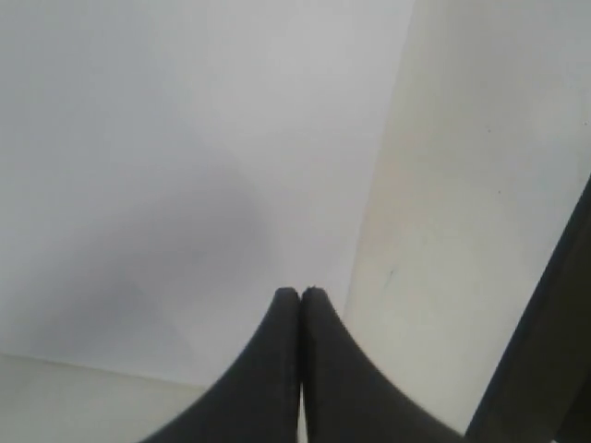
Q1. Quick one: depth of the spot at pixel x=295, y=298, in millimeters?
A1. The depth is 108mm.

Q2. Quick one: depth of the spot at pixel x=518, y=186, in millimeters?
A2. The depth is 251mm.

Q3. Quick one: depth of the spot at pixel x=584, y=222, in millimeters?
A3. The depth is 333mm.

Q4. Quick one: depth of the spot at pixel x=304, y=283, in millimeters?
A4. The depth is 150mm.

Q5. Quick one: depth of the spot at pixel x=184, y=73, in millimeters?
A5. The depth is 128mm.

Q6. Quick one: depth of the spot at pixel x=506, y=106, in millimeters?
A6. The depth is 248mm.

